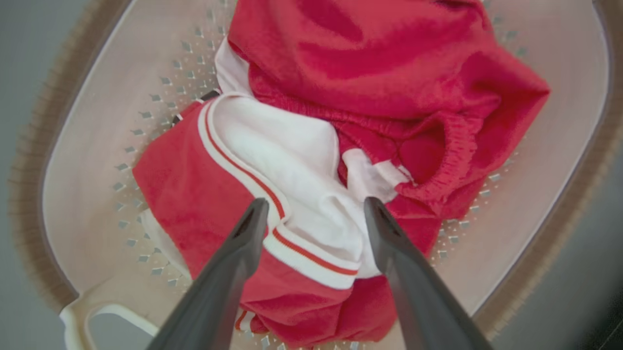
As far as I can tell, the spot at pixel (x=391, y=170) is 5.1 in from the camera.
From where the picture was taken, the spot at pixel (x=97, y=180) is about 5.7 in away.
In this image, the depth of the spot at pixel (x=466, y=242) is roughly 5.8 in.
Of the spot at pixel (x=476, y=217) and the spot at pixel (x=514, y=88), the shallower in depth is the spot at pixel (x=514, y=88).
The estimated distance from the spot at pixel (x=558, y=38) to the spot at pixel (x=476, y=217) is 4.3 in.
Seen from the camera, the spot at pixel (x=108, y=271) lies at a depth of 5.3 in.
